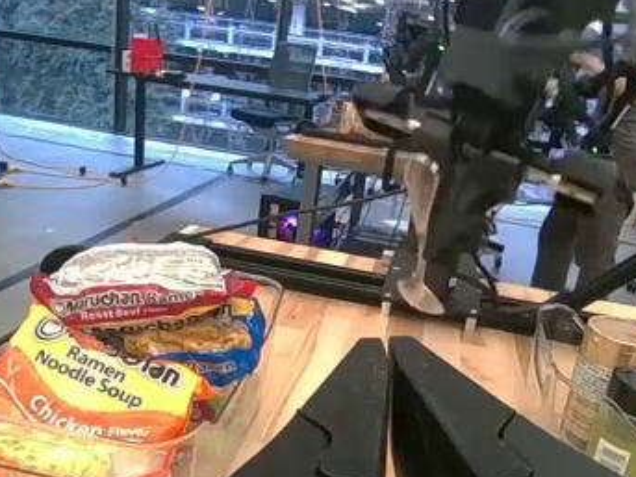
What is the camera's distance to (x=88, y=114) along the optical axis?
477.2 centimetres

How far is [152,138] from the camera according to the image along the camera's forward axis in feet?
15.528

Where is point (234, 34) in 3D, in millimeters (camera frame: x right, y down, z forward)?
(-597, -1465, 4394)

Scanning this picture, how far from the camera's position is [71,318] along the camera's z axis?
39.2cm

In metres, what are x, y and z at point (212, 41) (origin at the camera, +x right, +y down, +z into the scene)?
(-0.761, -1.419, 4.419)

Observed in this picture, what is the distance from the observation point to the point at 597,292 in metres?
0.717

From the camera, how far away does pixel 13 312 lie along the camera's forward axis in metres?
2.360

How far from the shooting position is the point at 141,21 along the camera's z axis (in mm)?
4484

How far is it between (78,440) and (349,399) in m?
0.305

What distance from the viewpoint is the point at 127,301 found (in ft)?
1.292

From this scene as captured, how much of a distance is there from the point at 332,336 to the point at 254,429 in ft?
0.652

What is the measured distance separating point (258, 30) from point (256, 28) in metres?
0.018

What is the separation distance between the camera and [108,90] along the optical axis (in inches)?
184.61

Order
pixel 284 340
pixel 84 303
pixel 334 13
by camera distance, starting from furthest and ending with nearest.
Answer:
1. pixel 334 13
2. pixel 284 340
3. pixel 84 303

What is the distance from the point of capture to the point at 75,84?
4732 millimetres

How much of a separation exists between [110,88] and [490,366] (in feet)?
15.078

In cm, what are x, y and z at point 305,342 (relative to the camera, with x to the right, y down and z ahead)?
(-1.4, 11.4, 65.3)

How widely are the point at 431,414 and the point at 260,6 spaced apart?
15.006ft

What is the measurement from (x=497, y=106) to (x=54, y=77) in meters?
5.012

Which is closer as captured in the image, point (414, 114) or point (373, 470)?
point (373, 470)

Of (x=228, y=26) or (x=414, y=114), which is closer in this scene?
(x=414, y=114)

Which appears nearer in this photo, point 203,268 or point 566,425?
point 203,268

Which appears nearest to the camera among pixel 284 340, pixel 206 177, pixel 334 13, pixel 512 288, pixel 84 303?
pixel 84 303
